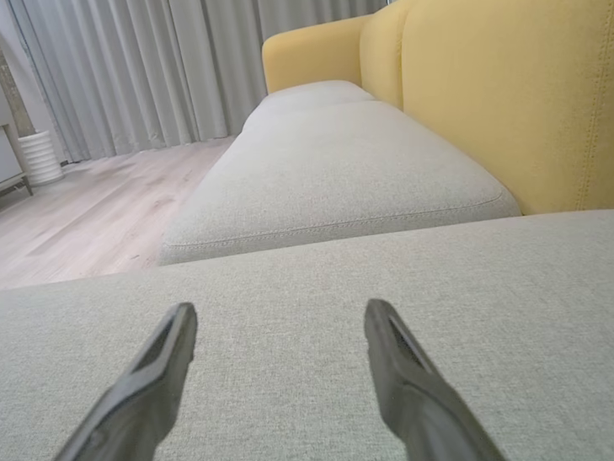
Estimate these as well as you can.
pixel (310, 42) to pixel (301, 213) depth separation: 211 cm
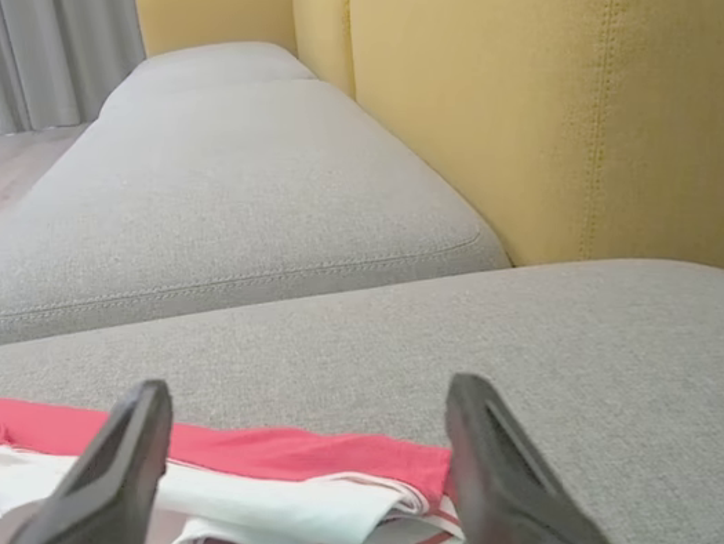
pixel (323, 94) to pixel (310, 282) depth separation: 69 cm
